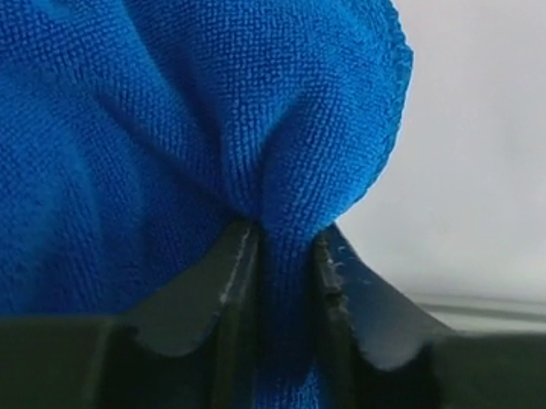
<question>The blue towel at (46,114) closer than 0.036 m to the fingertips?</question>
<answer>no</answer>
